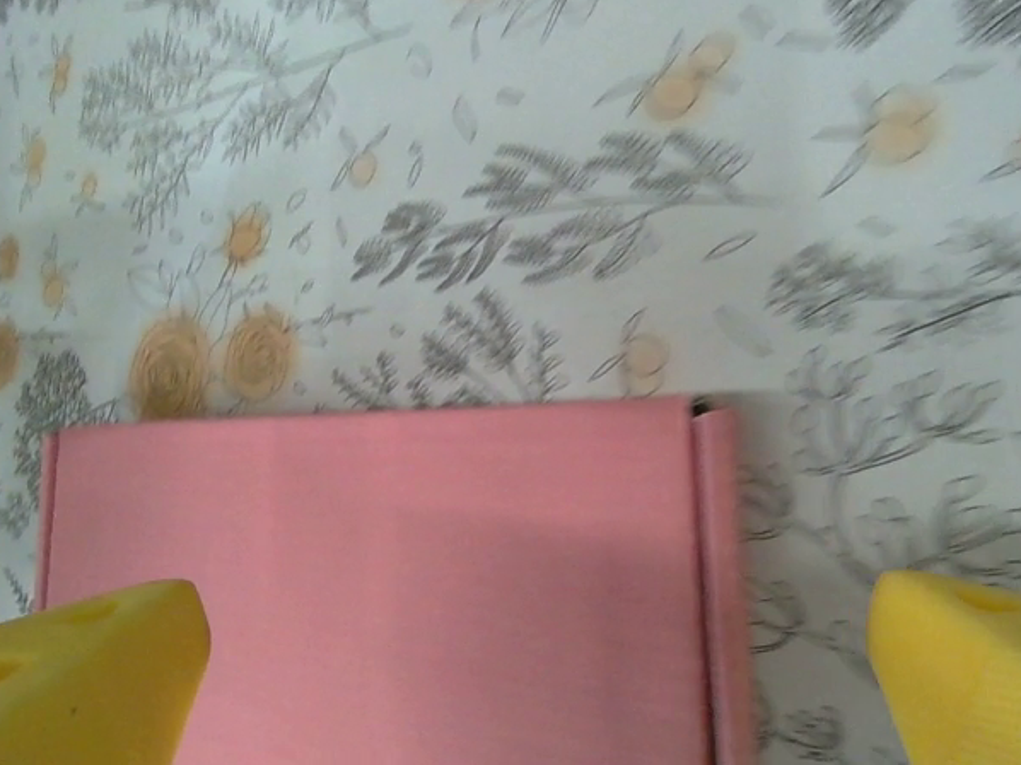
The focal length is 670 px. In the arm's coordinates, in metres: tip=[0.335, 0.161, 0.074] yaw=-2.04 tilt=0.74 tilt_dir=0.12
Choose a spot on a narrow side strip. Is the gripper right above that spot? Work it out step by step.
Narrow side strip: at (716, 579)
Spot straight below the gripper: (619, 570)
Error right in the picture ≈ 0.017 m
Error up in the picture ≈ -0.001 m
Picture right, in the arm's axes = (cos(yaw), sin(yaw)) = (cos(-2.04), sin(-2.04)) = (-0.452, -0.892)
Picture up, in the arm's axes = (-sin(yaw), cos(yaw)) = (0.892, -0.452)
Move = error right · picture right + error up · picture up = 0.017 · (-0.452, -0.892) + (-0.001) · (0.892, -0.452) = (-0.009, -0.015) m
Target = tip + move = (0.335, 0.161) + (-0.009, -0.015) = (0.326, 0.146) m
Length of the move = √((-0.009)² + (-0.015)²) = 0.017 m
Lined up (within 0.02 m)? 0.017 < 0.02, so yes
